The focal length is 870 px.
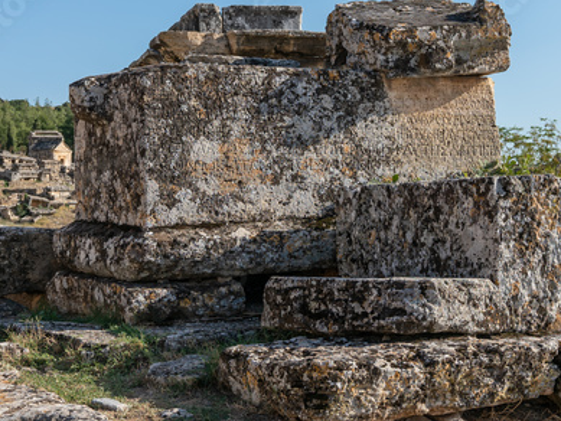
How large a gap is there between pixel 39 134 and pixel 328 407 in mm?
71886

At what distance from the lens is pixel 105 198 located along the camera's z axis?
675 centimetres

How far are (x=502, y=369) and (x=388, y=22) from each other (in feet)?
10.6

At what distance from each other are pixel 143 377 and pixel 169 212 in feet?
4.69

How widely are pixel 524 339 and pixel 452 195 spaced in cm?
94

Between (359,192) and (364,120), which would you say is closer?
(359,192)

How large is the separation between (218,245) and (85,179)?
5.00 feet

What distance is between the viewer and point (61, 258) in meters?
7.29

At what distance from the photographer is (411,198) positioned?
5256mm

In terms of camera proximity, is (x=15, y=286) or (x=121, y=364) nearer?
(x=121, y=364)

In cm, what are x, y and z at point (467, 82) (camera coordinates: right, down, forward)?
(152, -103, 690)

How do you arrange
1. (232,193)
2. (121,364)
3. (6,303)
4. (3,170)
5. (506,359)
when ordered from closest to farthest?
(506,359) < (121,364) < (232,193) < (6,303) < (3,170)

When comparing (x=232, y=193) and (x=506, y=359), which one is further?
(x=232, y=193)

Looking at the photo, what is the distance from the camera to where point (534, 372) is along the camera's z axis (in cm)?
449

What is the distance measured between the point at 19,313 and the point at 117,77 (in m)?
2.32

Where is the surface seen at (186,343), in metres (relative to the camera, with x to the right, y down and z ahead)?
(-0.58, 0.84, 5.53)

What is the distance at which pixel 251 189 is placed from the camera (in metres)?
6.39

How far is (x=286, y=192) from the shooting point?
6464 mm

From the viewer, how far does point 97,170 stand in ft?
22.5

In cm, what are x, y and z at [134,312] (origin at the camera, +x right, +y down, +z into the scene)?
(-99, 70, 607)

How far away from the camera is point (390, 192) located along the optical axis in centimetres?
538

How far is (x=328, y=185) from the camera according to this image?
21.5ft

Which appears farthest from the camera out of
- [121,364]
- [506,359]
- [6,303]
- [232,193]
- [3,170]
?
[3,170]
